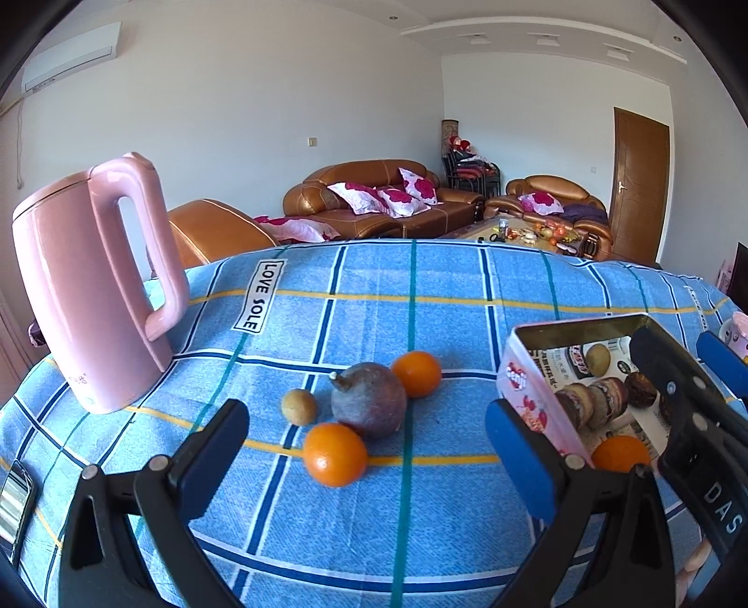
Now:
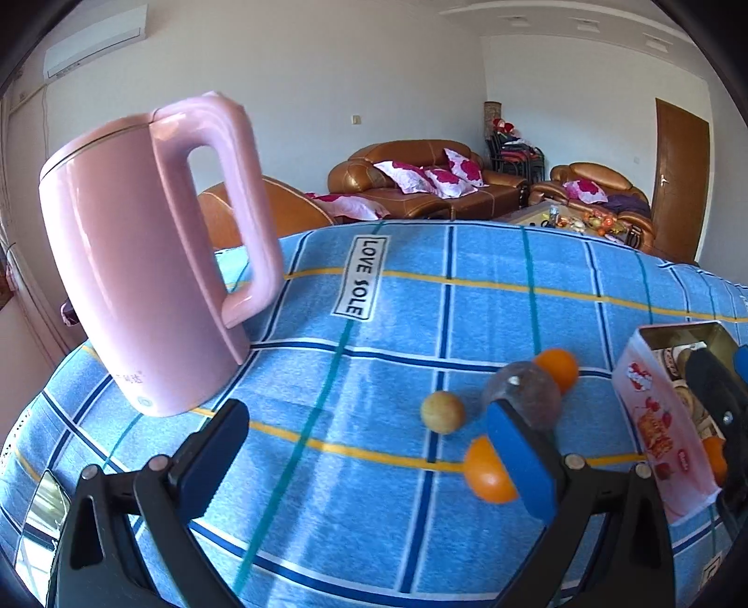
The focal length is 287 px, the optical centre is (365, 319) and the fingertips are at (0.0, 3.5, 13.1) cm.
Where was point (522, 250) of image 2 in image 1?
[408, 263]
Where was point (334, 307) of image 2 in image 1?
[235, 323]
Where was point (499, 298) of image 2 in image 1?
[378, 309]
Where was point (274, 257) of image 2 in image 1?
[178, 283]
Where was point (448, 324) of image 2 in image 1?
[325, 334]
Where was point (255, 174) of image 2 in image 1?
[160, 219]
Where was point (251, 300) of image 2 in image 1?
[164, 319]
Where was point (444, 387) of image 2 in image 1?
[311, 388]
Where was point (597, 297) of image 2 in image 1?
[488, 301]
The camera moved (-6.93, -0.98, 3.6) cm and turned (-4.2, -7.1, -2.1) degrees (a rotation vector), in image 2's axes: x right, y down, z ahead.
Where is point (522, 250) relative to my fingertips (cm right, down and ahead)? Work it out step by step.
In image 1: (408, 263)
Lens distortion: too large to triangulate
Depth ~ 24.0 cm
Right of the camera ~ 15.1 cm
Down from the camera ~ -6.6 cm
Offset = (right, down, depth) - fingertips = (15.1, -6.6, 24.0) - (0.0, 3.5, 13.1) = (15.1, -10.1, 10.9) cm
Between the fingers? no
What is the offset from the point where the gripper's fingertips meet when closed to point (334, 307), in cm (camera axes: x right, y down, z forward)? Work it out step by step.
In image 1: (235, 323)
Lens distortion: too large to triangulate
Depth ~ 24.3 cm
Right of the camera = (x - centre x) * depth / focal length = (334 - 365) * 24.3 / 287 = -2.6 cm
Down from the camera = (y - centre y) * depth / focal length = (307 - 319) * 24.3 / 287 = -1.0 cm
Offset = (right, down, depth) - fingertips = (-2.6, -1.0, 24.3) - (0.0, 3.5, 13.1) = (-2.6, -4.5, 11.2) cm
Between the fingers? no
